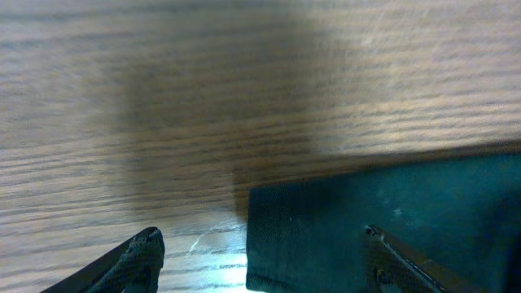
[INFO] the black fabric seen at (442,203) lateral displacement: right 95 mm
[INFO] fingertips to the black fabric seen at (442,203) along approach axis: 40 mm
